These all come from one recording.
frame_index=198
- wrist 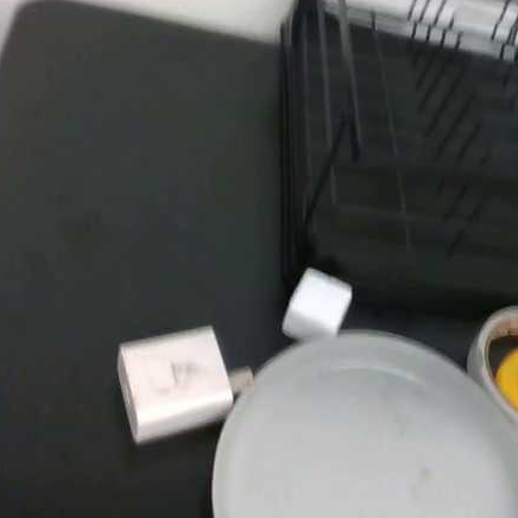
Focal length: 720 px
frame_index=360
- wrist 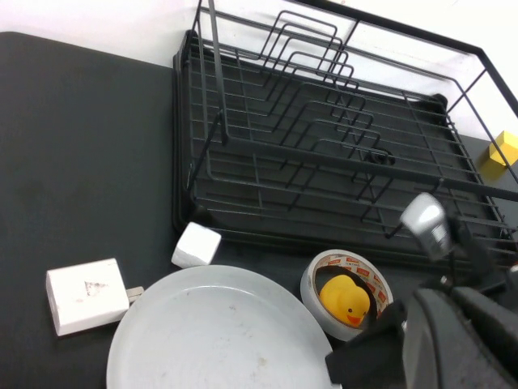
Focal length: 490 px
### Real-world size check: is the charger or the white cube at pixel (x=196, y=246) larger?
charger

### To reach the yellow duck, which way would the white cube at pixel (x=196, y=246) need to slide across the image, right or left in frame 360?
right

